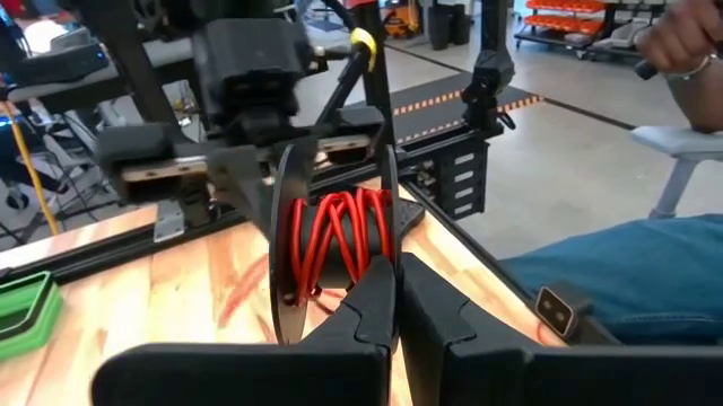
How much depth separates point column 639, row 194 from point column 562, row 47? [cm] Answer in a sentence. Relative to the camera, point column 562, row 47 is deeper than point column 639, row 194 by 209cm.
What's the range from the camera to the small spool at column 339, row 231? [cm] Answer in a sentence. From the lens, the small spool at column 339, row 231 is about 12cm away.
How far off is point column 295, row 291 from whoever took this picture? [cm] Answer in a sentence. Seen from the camera, point column 295, row 291 lies at a depth of 12cm.
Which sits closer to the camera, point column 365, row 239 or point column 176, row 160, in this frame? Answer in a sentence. In this photo, of point column 365, row 239 and point column 176, row 160, the one closer to the camera is point column 365, row 239.
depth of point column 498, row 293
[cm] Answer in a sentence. Along the camera's viewing axis, point column 498, row 293 is 47cm out.
